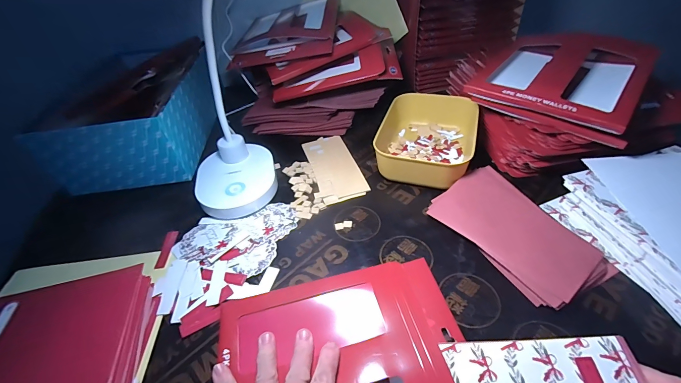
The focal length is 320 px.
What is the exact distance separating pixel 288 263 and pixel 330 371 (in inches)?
5.83

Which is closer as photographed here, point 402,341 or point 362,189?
point 402,341

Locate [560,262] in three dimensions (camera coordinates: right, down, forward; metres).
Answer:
(0.237, 0.077, 0.346)

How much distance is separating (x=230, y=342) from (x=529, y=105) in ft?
1.530

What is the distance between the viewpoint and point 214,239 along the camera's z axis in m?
0.430

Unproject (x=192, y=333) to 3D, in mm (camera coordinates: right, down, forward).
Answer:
(-157, 151, 340)

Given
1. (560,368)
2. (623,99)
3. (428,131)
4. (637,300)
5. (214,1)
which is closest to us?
(560,368)

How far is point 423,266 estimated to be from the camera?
1.210 ft

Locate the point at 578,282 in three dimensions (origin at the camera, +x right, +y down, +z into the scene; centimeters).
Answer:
(24.2, 9.3, 32.5)

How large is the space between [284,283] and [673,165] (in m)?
0.533

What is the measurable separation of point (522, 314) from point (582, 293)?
72 mm

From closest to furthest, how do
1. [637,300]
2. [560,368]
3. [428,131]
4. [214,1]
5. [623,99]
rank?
1. [560,368]
2. [637,300]
3. [623,99]
4. [428,131]
5. [214,1]

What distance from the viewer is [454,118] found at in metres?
0.570

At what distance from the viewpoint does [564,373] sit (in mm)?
265

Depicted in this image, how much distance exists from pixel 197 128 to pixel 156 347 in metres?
0.386

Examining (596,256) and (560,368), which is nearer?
(560,368)

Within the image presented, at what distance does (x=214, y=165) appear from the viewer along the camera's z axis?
511 millimetres

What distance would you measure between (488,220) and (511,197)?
5.6cm

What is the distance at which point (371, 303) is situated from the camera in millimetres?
344

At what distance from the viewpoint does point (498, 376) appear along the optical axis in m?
0.269

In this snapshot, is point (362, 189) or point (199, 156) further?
point (199, 156)

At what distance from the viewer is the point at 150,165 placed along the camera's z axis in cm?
51.1

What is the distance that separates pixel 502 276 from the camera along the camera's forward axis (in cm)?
35.7
